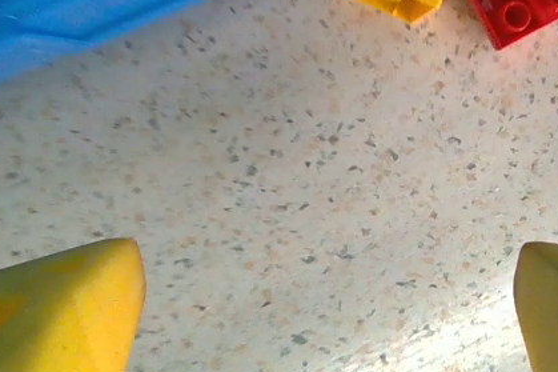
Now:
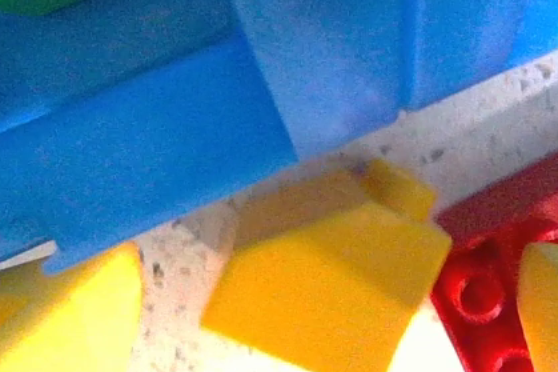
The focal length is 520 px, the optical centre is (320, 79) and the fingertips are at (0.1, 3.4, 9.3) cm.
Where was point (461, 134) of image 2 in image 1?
out of view
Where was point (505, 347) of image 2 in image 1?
[508, 0]
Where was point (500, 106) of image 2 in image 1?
out of view
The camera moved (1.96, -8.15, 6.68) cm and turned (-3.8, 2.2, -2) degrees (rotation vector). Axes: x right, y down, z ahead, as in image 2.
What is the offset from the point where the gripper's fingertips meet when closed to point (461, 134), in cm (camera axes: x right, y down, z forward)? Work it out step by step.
Match in image 1: out of view, so can't triangulate
Estimated depth: about 11.5 cm
Right of the camera = (x - centre x) * depth / focal length = (461 - 320) * 11.5 / 520 = 3.1 cm
Down from the camera = (y - centre y) * depth / focal length = (134 - 79) * 11.5 / 520 = 1.2 cm
From the fingertips = (right, down, depth) - fingertips = (3.1, 1.2, 11.5) - (0.1, 3.4, 9.3) = (3.0, -2.2, 2.2) cm
Between the fingers? no
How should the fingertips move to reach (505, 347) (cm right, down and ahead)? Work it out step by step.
Match in image 1: (508, 0)
Lens distortion: small
With the camera's turn undone = (508, 0) rotated by (3.8, -2.2, 2) degrees = (491, -28)
Disparity in y = -28 - 347 = -375 px
Pixels from centre = -28 - 79 = -107 px
Depth = (focal length * move down - pixels from centre * move ahead) / disparity = (520 * (-8.15) - (-107) * 6.68) / (-375) = (-4238 - (-714.76)) / (-375) = -3523.24 / (-375) = 9.4 cm
Right of the camera = (x - centre x) * depth / focal length = (505 - 320) * 9.4 / 520 = 3.3 cm
Down from the camera = (y - centre y) * depth / focal length = (347 - 79) * 9.4 / 520 = 4.8 cm
From the fingertips = (right, down, depth) - fingertips = (3.3, 4.8, 9.4) - (0.1, 3.4, 9.3) = (3.2, 1.4, 0.1) cm
Between the fingers? maybe
